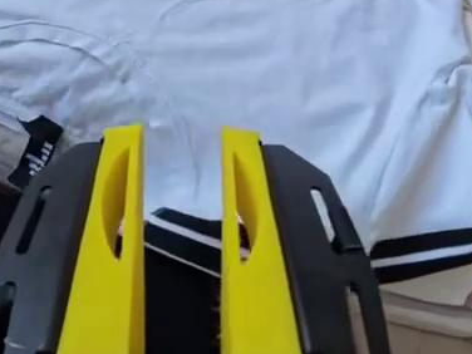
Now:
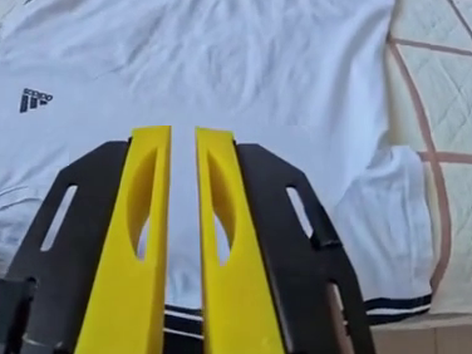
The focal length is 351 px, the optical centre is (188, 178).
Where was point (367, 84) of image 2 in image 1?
[444, 31]
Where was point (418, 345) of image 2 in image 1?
out of view
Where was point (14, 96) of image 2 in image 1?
out of view
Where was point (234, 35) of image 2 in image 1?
out of view
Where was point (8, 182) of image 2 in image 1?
[17, 19]
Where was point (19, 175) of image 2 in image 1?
[33, 13]
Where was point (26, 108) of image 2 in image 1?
out of view
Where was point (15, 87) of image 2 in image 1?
out of view
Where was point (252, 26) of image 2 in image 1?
out of view
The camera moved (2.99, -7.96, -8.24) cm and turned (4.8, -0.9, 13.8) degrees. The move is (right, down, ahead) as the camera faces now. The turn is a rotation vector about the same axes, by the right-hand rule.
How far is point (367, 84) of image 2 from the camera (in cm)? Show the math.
In image 1: (444, 31)
Lens distortion: too large to triangulate
Estimated depth ≈ 40.6 cm
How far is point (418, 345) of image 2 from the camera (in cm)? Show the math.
In image 1: out of view, so can't triangulate
Estimated depth ≈ 79.4 cm
